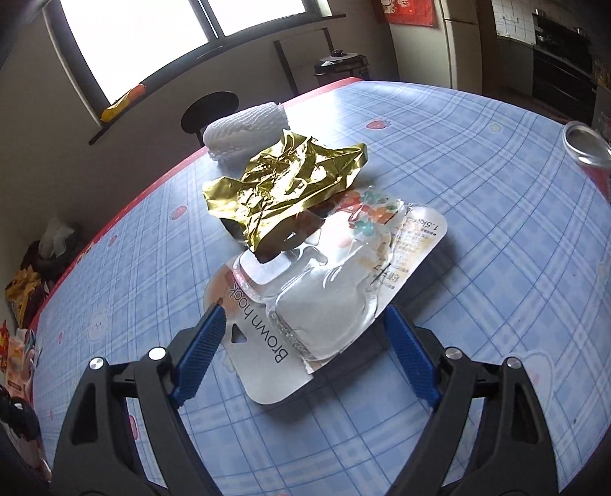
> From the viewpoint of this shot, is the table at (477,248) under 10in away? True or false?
True
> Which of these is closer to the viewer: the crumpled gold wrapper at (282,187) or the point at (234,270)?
The point at (234,270)
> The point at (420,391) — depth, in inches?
2.6in
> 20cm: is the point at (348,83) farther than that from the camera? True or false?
True
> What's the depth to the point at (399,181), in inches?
7.1in
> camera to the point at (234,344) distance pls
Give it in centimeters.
13.9cm
